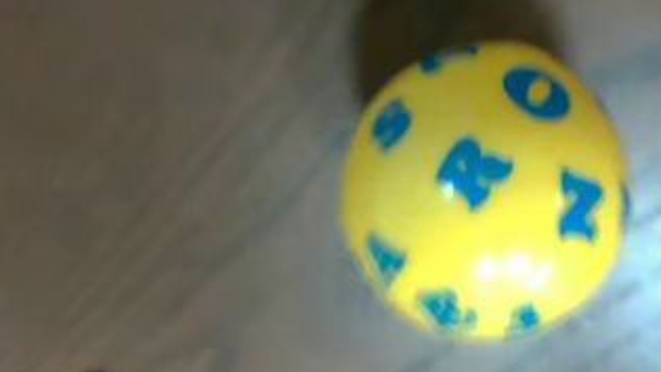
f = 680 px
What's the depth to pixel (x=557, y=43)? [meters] Roughly 0.169 m from the viewpoint.
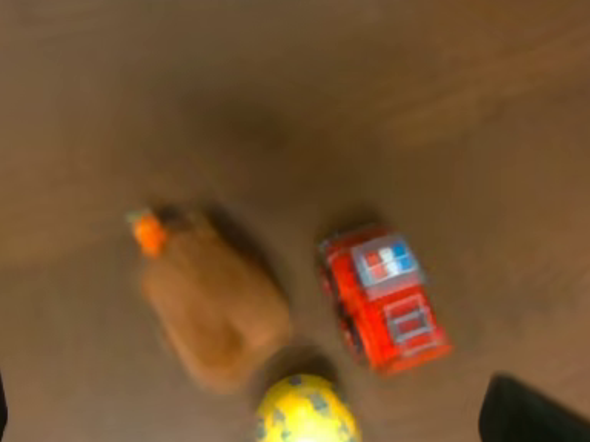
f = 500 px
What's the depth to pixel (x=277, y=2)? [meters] Roughly 0.479 m from the viewpoint.
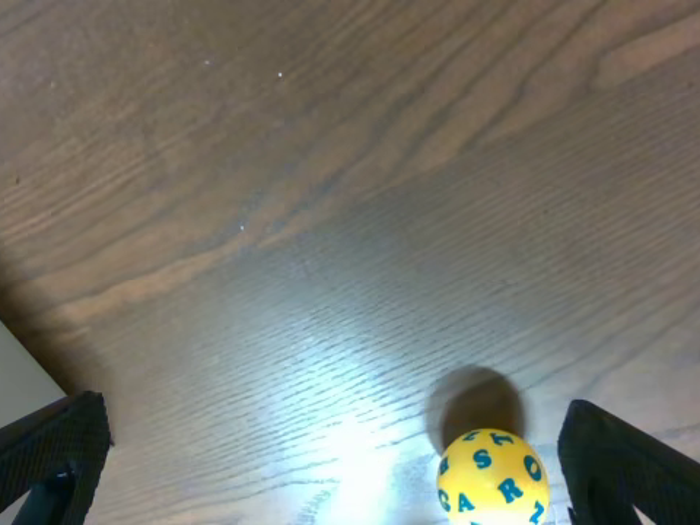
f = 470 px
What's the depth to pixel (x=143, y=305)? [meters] Roughly 0.326 m from the viewpoint.
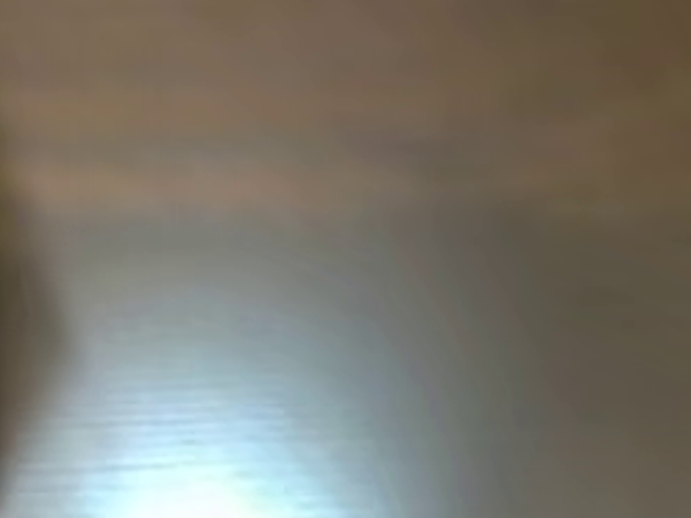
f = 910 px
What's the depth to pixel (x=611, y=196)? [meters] Roughly 0.277 m from the viewpoint.
